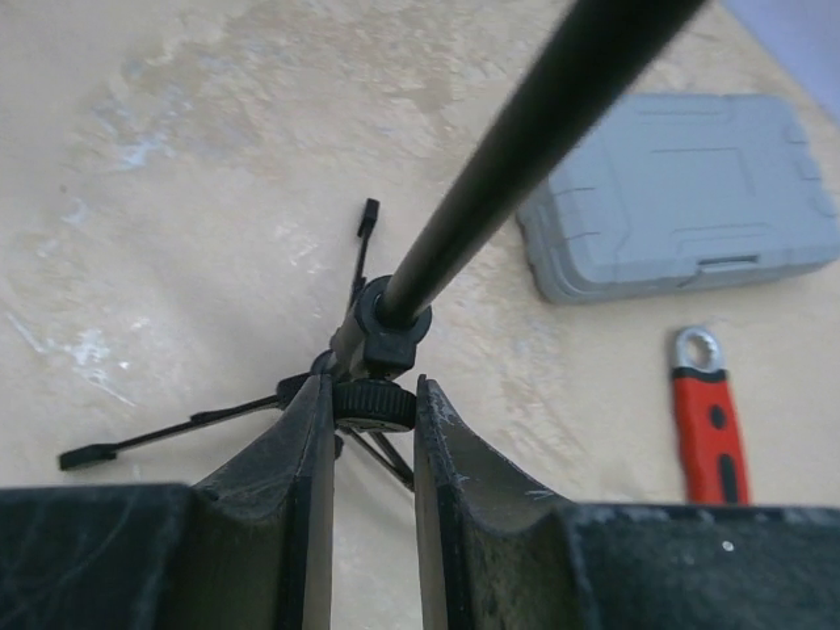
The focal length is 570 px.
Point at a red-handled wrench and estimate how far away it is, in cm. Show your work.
Position in the image: (712, 452)
Edge pixels: (678, 422), (735, 413)
Apparent span = √((735 − 678)² + (422 − 413)²) = 58 px
True span ≈ 3.4 cm
Depth = focal length × true span / apparent span = 570 × 3.4 / 58 = 33.4 cm
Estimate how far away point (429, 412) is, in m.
0.12
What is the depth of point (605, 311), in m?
0.34
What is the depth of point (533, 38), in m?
0.39
